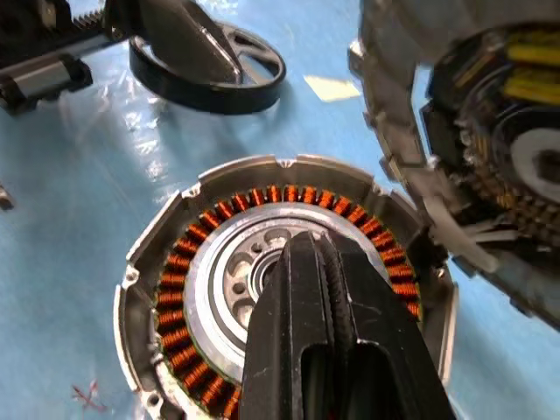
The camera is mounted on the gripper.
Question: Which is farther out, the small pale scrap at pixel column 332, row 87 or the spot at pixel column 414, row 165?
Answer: The small pale scrap at pixel column 332, row 87 is more distant.

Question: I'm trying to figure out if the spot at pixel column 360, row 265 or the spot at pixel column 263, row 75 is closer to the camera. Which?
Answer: The spot at pixel column 360, row 265 is closest.

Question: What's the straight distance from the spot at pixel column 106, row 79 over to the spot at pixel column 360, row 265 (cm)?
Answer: Around 20.0 cm, point to point.

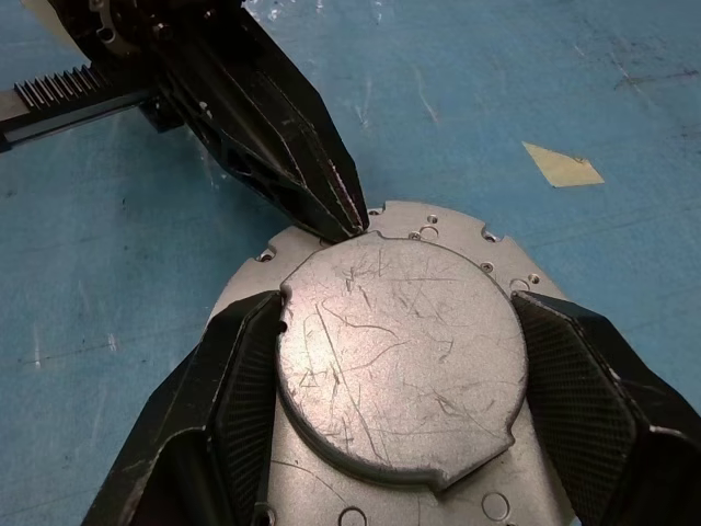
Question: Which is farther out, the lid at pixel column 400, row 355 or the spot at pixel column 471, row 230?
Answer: The spot at pixel column 471, row 230 is more distant.

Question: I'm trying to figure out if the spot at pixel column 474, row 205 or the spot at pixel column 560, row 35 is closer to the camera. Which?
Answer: The spot at pixel column 474, row 205 is closest.

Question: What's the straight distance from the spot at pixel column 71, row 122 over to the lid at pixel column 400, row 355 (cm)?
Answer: Around 10.9 cm, point to point.

